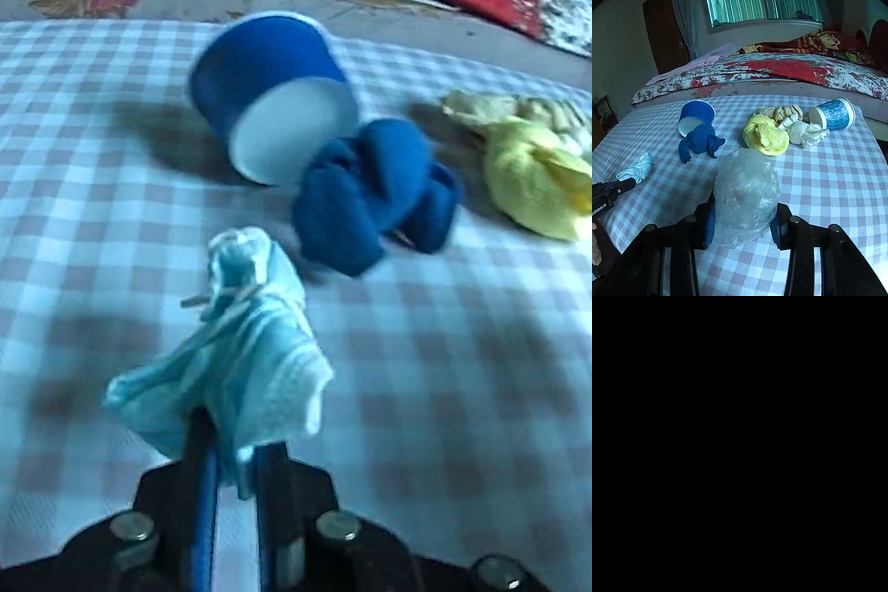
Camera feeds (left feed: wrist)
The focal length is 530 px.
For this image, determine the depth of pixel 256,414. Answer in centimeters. Seen from the camera, pixel 256,414 lies at a depth of 10.1 cm.
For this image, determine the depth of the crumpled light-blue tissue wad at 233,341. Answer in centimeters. Seen from the camera, the crumpled light-blue tissue wad at 233,341 lies at a depth of 11.2 cm.
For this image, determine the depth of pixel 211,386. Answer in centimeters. Seen from the camera, pixel 211,386 lies at a depth of 11.0 cm.
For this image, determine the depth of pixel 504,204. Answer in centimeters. Seen from the camera, pixel 504,204 lies at a depth of 27.5 cm.
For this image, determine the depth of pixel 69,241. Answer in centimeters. Seen from the camera, pixel 69,241 lies at a depth of 21.5 cm.
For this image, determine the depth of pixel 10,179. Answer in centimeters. Seen from the camera, pixel 10,179 lies at a depth of 23.7 cm.
